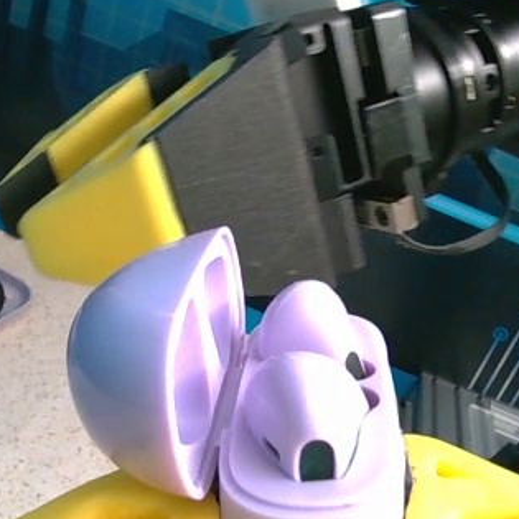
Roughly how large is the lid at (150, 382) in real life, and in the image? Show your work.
Real size: about 2.8 cm
Edges: (137, 478), (170, 246)
Size in the image = sqrt((170 - 137)^2 + (478 - 246)^2) = 234 px
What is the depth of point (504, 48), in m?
0.211
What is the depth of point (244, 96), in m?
0.138
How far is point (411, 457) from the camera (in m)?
0.078
